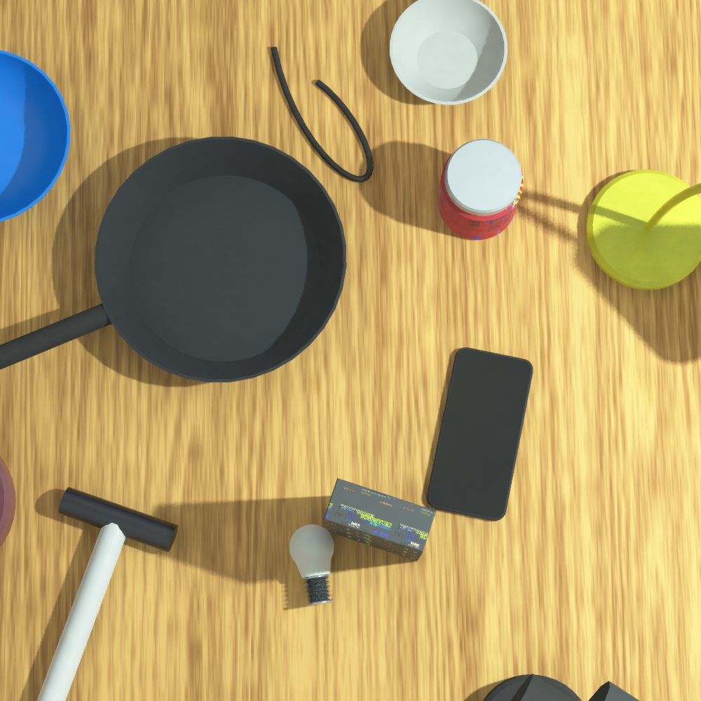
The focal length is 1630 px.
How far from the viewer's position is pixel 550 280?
1.58 meters

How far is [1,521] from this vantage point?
151.6cm

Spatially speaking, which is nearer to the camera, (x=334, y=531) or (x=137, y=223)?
(x=334, y=531)

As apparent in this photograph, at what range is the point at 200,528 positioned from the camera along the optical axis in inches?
60.87

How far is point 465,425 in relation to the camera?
5.090ft

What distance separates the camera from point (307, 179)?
1563 mm

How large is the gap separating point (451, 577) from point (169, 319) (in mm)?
367

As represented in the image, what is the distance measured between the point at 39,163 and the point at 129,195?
0.343 feet

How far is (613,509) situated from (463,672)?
0.686 feet

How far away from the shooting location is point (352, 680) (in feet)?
4.99

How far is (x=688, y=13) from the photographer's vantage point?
1.63 m

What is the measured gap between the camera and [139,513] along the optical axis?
153.0 cm

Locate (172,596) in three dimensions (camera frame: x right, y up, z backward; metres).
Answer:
(-0.168, -0.232, -1.536)

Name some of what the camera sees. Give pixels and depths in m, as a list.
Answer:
- bowl (448,50): 1.620 m
- phone (480,434): 1.550 m

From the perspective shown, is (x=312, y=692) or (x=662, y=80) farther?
(x=662, y=80)

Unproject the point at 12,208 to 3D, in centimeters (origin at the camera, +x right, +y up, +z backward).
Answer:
(-32.8, 13.8, -157.9)

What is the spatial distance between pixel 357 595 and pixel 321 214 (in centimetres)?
36.6
